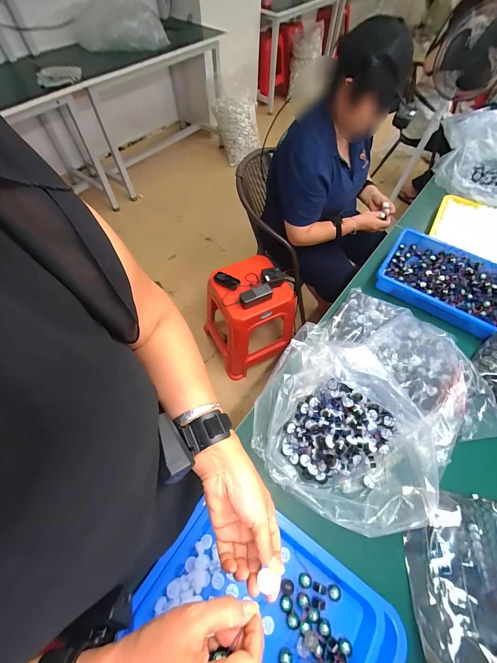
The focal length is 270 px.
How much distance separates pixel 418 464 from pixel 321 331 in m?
0.35

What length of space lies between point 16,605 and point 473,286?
3.292 feet

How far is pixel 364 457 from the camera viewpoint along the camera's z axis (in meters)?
0.53

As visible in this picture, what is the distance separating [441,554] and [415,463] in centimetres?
16.1

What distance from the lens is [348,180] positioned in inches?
39.87

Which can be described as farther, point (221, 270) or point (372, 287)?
point (221, 270)

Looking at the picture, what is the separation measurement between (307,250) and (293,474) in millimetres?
880

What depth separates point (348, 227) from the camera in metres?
1.05

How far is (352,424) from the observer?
0.53 meters

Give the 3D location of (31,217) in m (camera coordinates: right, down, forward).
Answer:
(-0.141, -0.074, 0.176)

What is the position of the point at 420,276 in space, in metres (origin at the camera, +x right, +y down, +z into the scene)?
(0.493, -0.157, 0.775)

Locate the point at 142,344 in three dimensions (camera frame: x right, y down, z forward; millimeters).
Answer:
(-123, 15, 313)

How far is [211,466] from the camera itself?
0.31 m

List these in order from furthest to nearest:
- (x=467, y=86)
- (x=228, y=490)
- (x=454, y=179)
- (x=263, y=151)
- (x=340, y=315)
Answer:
(x=467, y=86) > (x=263, y=151) > (x=454, y=179) > (x=340, y=315) > (x=228, y=490)

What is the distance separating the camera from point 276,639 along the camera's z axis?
42.7 cm

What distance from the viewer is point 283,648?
421 mm

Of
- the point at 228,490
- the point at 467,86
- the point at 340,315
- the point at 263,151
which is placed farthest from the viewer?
the point at 467,86

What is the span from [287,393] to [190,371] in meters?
0.27

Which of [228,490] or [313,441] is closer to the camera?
[228,490]

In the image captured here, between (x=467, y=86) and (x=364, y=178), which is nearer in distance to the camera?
(x=364, y=178)

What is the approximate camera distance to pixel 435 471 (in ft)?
1.62

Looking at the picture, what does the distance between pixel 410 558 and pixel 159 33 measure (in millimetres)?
2533

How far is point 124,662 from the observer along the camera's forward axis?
0.22m
